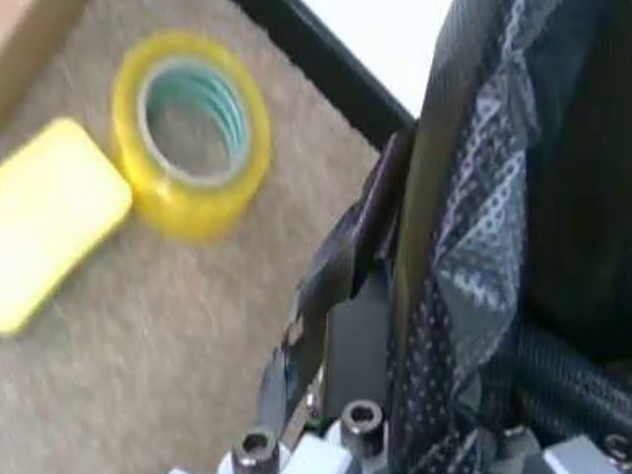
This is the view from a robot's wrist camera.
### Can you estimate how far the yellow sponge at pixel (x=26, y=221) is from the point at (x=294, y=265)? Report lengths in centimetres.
Approximately 20.2 cm.

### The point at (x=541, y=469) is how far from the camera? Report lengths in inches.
Approximately 3.1 in.

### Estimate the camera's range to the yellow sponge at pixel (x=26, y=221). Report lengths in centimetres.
Approximately 35.8 cm.

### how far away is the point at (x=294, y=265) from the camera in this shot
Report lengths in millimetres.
Approximately 461 mm.

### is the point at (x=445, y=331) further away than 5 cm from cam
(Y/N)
Y.

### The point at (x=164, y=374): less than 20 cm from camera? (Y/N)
N.

